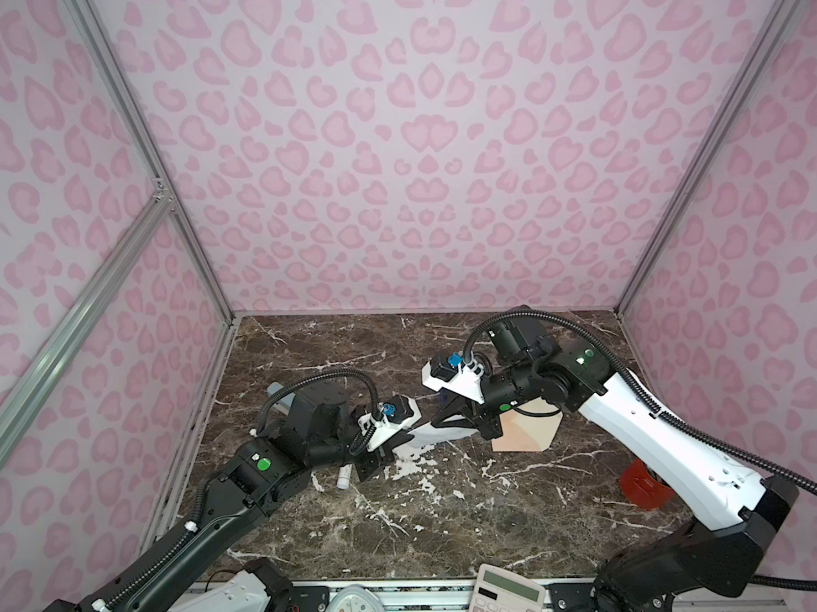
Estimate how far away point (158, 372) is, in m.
0.953
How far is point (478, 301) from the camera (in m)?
1.255
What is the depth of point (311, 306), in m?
1.259
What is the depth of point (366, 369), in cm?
109.6
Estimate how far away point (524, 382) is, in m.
0.564
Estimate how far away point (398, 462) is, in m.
0.933
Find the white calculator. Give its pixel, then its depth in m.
(502, 603), 0.732 m
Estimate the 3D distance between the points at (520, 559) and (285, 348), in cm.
77.5
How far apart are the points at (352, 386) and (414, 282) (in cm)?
35.4
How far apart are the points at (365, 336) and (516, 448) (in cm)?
50.5
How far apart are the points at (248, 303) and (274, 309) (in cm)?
7.9
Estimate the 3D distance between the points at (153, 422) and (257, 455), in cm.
58.1
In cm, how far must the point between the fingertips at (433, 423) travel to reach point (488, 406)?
10.9
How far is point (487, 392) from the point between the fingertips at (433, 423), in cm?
11.7
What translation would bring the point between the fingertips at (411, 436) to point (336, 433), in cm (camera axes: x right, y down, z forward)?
-10.7, -2.7, -10.3
